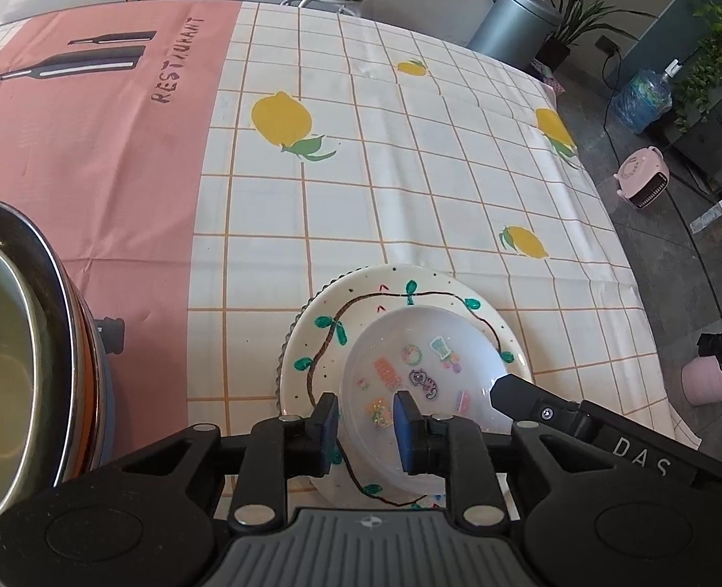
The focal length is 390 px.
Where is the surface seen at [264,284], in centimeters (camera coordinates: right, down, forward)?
(-5.3, -0.5, 21.2)

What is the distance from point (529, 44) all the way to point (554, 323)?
1321mm

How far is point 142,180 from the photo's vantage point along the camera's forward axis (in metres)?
0.214

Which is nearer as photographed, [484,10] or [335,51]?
[335,51]

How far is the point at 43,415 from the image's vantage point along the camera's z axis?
2.89 inches

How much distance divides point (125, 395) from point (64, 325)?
0.302ft

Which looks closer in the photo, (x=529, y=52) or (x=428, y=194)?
(x=428, y=194)

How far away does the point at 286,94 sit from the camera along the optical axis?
0.943 feet

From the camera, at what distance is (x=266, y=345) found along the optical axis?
197 millimetres

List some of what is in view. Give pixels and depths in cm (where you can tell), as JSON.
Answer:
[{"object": "small white bowl", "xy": [420, 345], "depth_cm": 20.3}, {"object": "clear ribbed plate", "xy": [284, 356]}, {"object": "pink panel", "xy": [80, 141], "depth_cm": 21.0}, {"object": "white plate", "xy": [315, 341], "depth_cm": 18.7}, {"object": "lemon-print tablecloth", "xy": [420, 167], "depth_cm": 29.5}]

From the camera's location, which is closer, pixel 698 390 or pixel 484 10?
pixel 698 390

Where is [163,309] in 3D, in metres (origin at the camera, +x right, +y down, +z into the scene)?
(-0.103, 0.007, 0.186)

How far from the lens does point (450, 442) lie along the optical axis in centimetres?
8.7

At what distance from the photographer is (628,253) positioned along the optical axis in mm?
1085

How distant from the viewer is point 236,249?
215 mm

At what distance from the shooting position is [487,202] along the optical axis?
0.304m

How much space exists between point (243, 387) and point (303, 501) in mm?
64

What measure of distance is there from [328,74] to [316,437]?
1.054 ft
